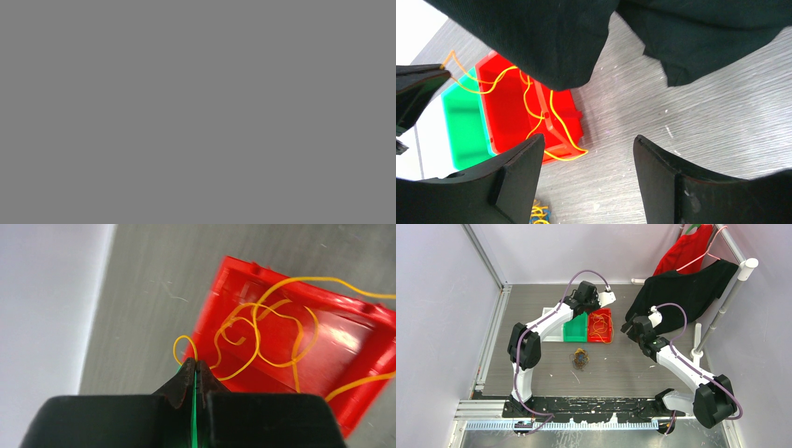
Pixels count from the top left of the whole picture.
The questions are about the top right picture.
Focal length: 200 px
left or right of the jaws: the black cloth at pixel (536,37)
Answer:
left
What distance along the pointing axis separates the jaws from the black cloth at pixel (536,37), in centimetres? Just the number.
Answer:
1.5
